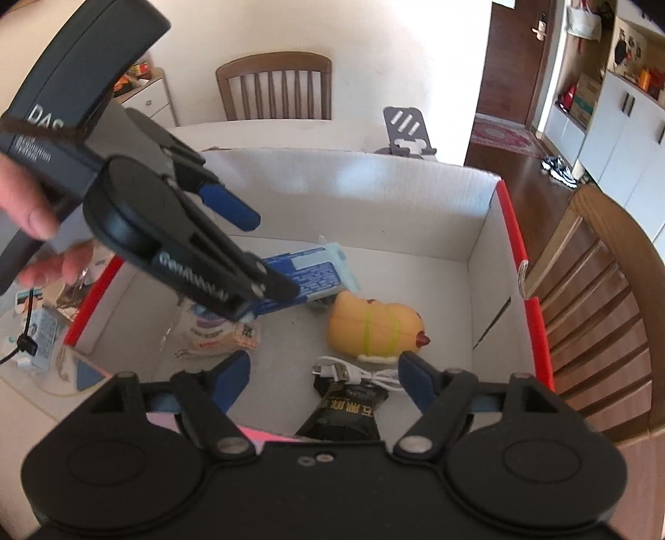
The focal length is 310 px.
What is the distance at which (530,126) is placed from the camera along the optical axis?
2.190 meters

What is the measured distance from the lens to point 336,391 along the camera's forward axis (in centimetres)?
19.5

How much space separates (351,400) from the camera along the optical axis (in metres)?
0.186

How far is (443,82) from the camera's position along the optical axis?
0.921 m

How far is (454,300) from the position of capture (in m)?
0.273

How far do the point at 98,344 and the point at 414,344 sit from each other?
8.85 inches

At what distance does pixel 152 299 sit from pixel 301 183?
0.537 feet

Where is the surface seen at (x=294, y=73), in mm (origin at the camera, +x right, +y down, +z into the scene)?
(-118, -789, 962)

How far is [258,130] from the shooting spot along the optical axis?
1.670ft

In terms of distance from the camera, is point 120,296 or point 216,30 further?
point 216,30

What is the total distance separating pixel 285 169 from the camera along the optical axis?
0.846 ft

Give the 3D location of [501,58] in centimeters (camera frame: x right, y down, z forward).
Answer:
(150.9, -194.6, 181.1)

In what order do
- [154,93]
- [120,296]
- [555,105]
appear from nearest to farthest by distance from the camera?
[120,296] → [154,93] → [555,105]

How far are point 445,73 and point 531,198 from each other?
1.138 m

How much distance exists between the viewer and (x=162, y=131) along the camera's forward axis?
16.5cm

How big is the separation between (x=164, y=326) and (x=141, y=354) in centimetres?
3.8

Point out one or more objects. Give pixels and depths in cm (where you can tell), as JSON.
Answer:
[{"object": "white USB cable", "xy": [358, 374]}, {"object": "yellow toy", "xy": [374, 328], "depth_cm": 21.2}, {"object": "pale snack bag", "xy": [212, 332], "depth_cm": 21.4}, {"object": "carton", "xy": [40, 337]}, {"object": "black sachet", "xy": [349, 411], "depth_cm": 17.7}]

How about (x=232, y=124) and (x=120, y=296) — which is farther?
(x=232, y=124)
